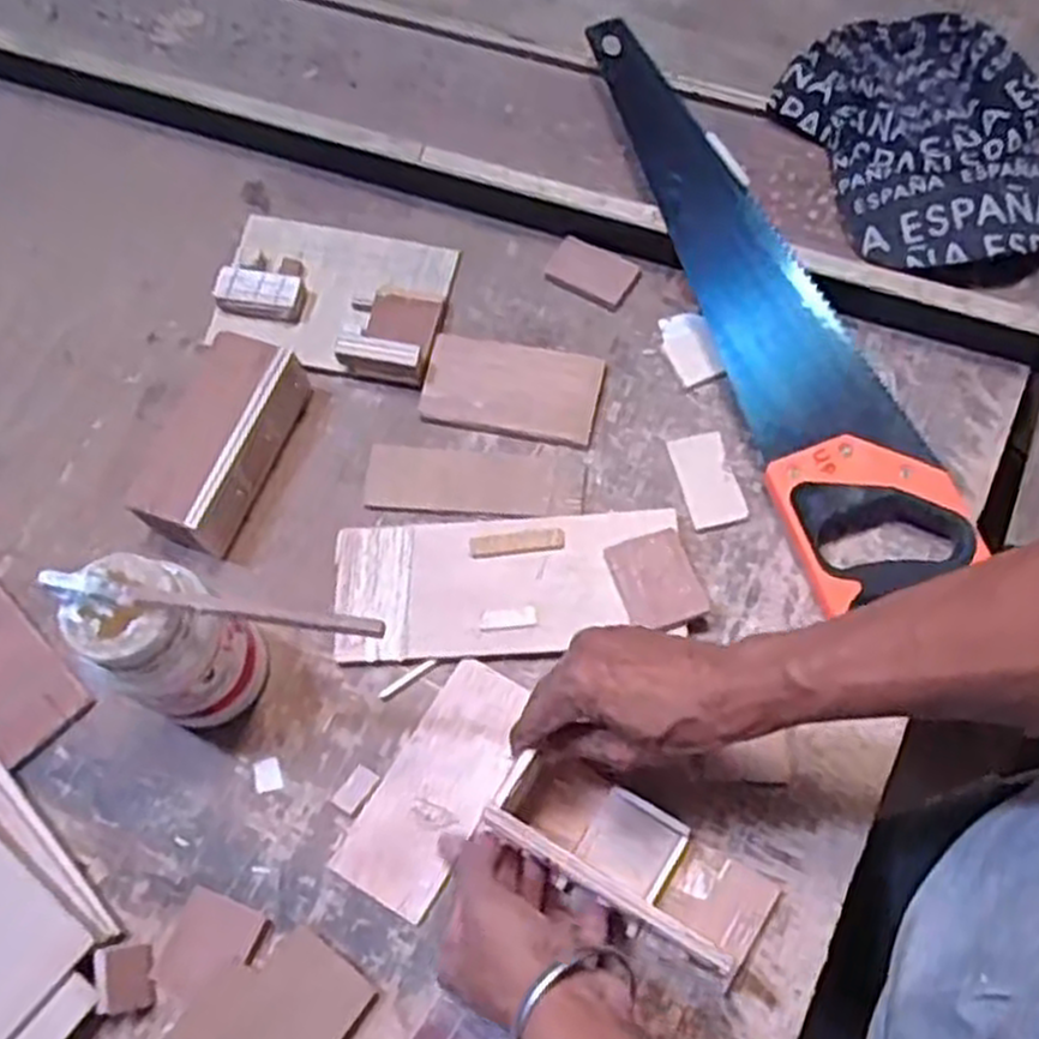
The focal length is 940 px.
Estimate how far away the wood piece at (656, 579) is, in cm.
62.1
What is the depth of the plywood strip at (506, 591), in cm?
63.4
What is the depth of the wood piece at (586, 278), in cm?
72.3
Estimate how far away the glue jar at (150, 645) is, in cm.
56.1
